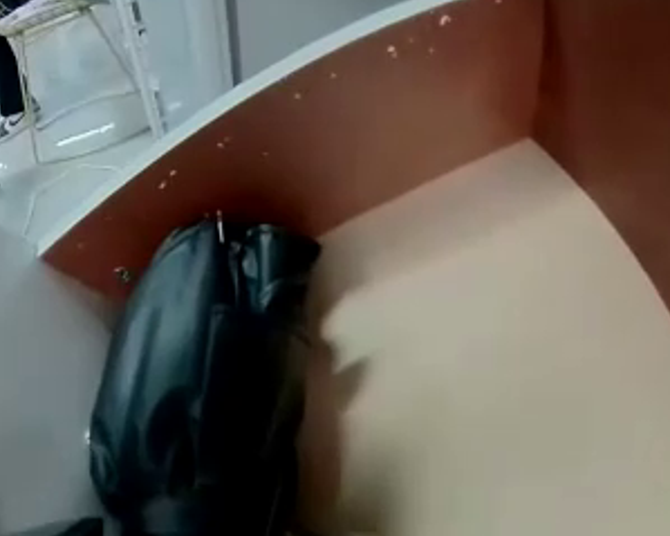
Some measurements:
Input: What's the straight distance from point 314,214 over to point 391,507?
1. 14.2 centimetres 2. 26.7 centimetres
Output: 1. 14.2 centimetres
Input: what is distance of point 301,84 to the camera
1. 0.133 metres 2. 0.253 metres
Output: 1. 0.133 metres
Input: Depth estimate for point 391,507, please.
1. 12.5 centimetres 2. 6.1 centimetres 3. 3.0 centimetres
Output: 1. 12.5 centimetres
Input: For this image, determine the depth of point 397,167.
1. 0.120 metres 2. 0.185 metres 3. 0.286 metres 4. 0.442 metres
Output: 2. 0.185 metres
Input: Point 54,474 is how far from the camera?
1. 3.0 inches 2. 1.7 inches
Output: 1. 3.0 inches
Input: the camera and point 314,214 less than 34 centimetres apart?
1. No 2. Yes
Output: 2. Yes
